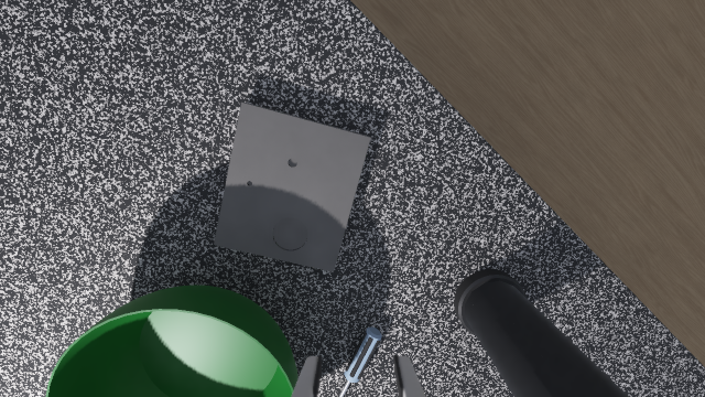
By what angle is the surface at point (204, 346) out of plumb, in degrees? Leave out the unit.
90
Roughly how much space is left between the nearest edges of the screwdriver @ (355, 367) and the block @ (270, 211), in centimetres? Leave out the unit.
9.7
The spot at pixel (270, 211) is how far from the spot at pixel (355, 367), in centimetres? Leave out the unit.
23.3
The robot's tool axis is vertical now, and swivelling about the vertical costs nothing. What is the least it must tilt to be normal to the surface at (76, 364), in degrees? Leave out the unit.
83
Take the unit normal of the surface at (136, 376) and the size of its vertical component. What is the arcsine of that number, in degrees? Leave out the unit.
36
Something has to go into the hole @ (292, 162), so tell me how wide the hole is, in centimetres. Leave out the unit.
1.0
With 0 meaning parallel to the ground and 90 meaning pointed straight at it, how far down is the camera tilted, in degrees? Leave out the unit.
77
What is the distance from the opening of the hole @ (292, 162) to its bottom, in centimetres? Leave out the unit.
0.3
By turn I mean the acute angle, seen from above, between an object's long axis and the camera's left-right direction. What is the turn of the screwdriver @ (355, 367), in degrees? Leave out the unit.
65
